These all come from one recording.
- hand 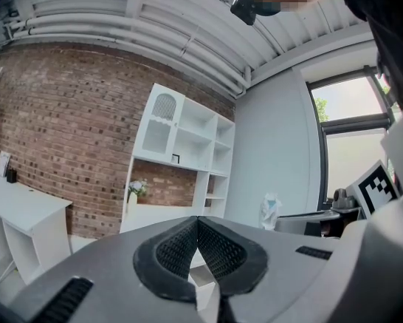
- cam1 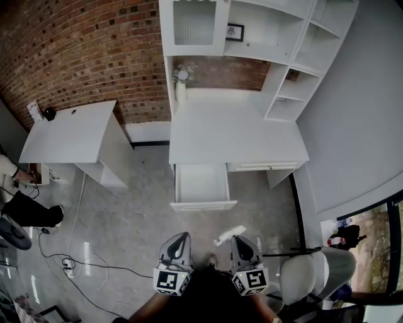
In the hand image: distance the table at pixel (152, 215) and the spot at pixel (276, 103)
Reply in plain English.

The distance is about 191.1 centimeters.

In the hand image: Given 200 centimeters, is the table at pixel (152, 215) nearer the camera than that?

yes

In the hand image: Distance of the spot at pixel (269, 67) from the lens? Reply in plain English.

I'd say 115.5 centimeters.

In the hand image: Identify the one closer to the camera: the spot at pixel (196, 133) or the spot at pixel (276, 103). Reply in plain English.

The spot at pixel (196, 133) is the nearer one.

